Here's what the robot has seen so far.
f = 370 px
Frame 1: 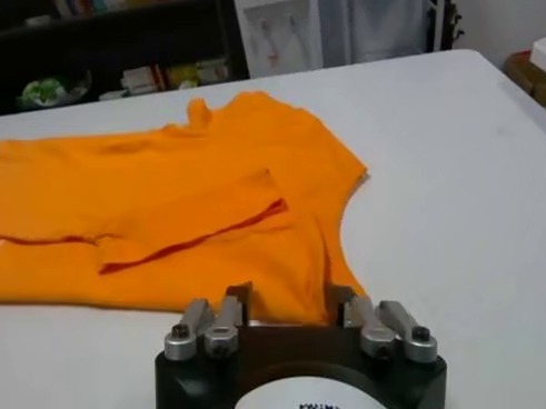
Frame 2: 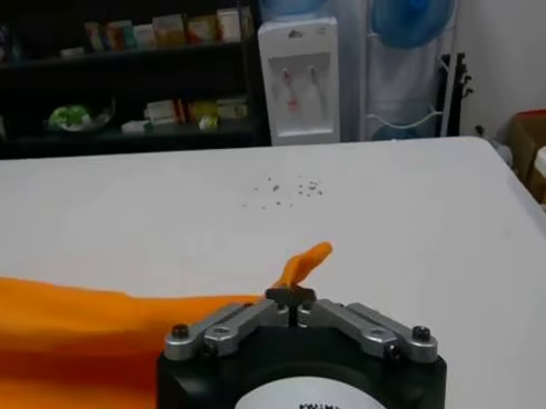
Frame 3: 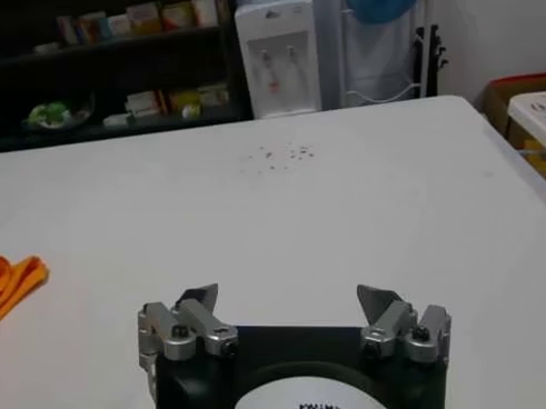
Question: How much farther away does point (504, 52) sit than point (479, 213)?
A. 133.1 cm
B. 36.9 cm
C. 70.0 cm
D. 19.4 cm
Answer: A

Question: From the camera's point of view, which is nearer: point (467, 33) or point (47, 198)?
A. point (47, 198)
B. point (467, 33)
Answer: A

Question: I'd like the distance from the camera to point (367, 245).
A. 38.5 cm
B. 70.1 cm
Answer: A

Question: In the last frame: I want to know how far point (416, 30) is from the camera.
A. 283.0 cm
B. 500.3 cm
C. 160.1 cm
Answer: C

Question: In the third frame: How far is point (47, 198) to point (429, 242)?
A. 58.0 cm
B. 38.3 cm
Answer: A

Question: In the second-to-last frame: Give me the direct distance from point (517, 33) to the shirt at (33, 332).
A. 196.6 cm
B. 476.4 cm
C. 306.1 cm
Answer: A

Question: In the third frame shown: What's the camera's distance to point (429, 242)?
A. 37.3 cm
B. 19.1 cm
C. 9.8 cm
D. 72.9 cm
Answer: A

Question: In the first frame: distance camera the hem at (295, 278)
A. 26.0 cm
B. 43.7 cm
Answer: A

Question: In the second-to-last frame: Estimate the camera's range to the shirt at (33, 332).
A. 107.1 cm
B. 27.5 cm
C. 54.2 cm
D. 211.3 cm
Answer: B

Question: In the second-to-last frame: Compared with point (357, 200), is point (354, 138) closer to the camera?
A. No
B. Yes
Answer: A

